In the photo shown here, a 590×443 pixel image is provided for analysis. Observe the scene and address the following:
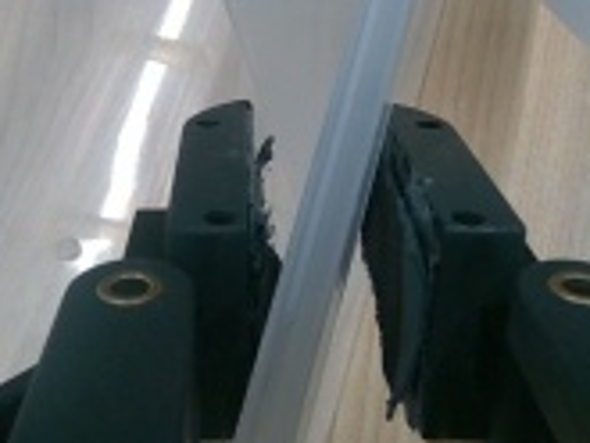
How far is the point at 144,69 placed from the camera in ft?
0.652

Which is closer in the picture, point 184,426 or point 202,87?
point 184,426

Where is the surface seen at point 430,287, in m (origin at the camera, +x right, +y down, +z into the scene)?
(0.014, 0.007, 0.082)

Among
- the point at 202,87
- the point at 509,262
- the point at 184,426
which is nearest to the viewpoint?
the point at 184,426

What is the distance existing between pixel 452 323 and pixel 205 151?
0.038 m

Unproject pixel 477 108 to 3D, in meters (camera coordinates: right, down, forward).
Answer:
(0.043, -0.027, 0.184)

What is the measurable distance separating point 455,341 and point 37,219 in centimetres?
13.3

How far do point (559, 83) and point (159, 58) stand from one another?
99 mm

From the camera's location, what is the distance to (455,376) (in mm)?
84

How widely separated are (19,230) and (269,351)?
12.4 centimetres

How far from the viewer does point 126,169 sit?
19.0 cm

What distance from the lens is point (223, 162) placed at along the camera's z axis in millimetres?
96

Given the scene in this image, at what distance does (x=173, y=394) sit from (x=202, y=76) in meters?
0.143

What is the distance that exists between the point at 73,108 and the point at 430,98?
0.297 ft

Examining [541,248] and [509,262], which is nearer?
[509,262]

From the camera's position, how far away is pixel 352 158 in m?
0.089

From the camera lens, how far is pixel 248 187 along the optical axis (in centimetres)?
9.2

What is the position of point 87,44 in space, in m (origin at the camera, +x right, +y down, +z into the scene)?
(-0.056, -0.047, 0.203)

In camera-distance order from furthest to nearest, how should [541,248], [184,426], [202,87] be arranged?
[202,87] > [541,248] > [184,426]

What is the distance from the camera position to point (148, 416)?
61mm

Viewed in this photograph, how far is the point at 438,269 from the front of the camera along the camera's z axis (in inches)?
3.19

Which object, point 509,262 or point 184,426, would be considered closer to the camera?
point 184,426

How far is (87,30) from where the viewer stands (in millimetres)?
205
